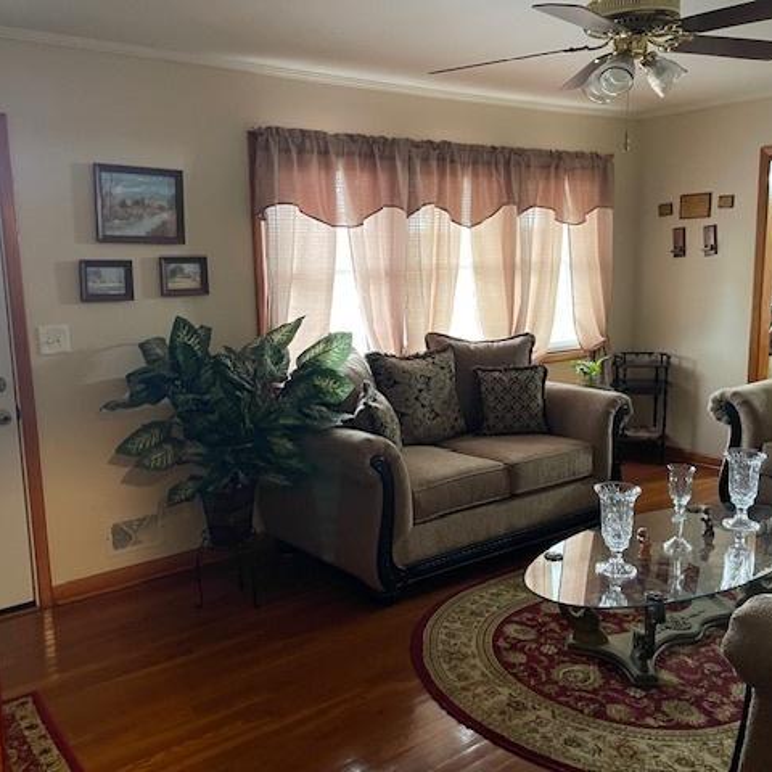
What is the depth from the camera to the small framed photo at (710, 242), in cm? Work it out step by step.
Edges: (710, 224), (710, 256)
Real span parallel to the image plane ≈ 21.6 cm
Span in pixels = 256 − 224 = 32 px
Focal length ≈ 760 px
Distance from the camera = focal length × real span / span in pixels = 760 × 21.6 / 32 = 513.0 cm
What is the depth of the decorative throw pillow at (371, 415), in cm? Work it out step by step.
Edges: (347, 422), (403, 444)
Real span parallel to the image plane ≈ 27.0 cm
Span in pixels = √((403 − 347)² + (444 − 422)²) = 60 px
Distance from the camera = focal length × real span / span in pixels = 760 × 27.0 / 60 = 342.0 cm
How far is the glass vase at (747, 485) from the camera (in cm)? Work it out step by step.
Edges: (746, 448), (738, 532)
Real span parallel to the image plane ≈ 32.1 cm
Span in pixels = √((746 − 738)² + (532 − 448)²) = 84 px
Distance from the camera = focal length × real span / span in pixels = 760 × 32.1 / 84 = 290.4 cm
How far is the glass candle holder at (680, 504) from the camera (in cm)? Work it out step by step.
Edges: (681, 463), (677, 554)
Real span parallel to the image plane ≈ 34.6 cm
Span in pixels = √((681 − 677)² + (554 − 463)²) = 91 px
Distance from the camera = focal length × real span / span in pixels = 760 × 34.6 / 91 = 289.0 cm
